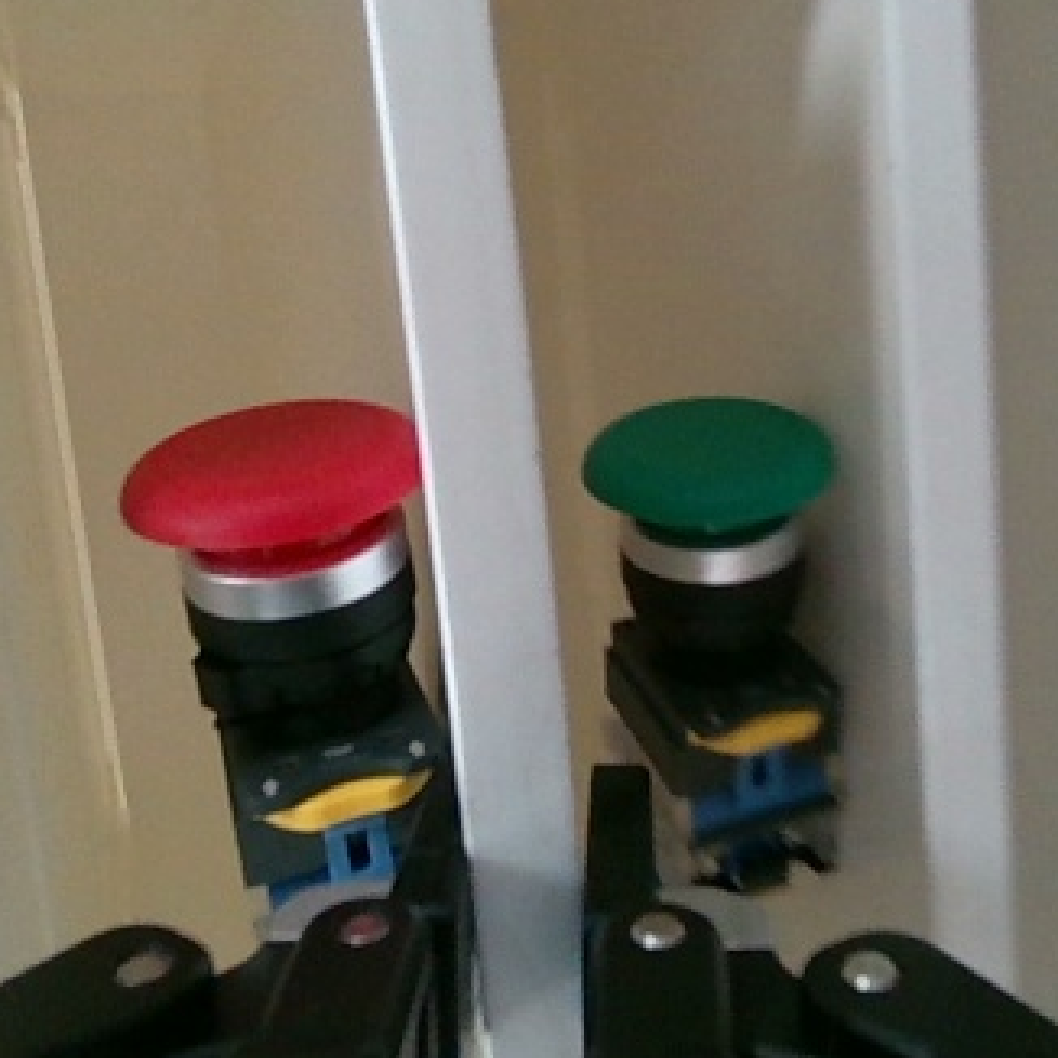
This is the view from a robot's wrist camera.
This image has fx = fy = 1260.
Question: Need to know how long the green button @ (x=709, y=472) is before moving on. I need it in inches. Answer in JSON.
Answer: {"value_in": 1.5}

